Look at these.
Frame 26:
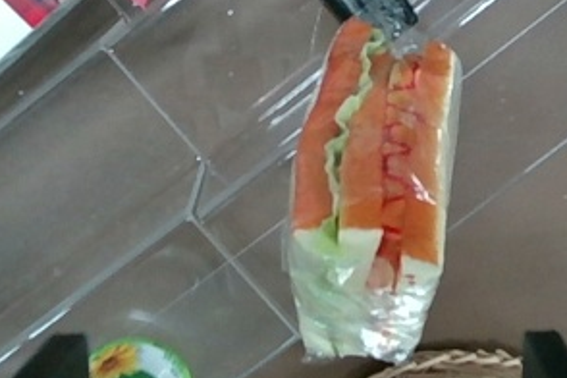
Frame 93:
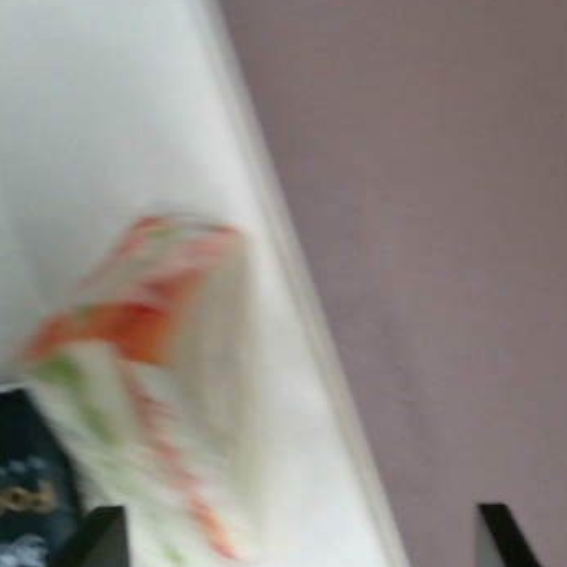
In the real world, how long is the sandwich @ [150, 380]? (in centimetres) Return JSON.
{"value_cm": 14.2}
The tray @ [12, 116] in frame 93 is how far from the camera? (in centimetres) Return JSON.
{"value_cm": 26.3}
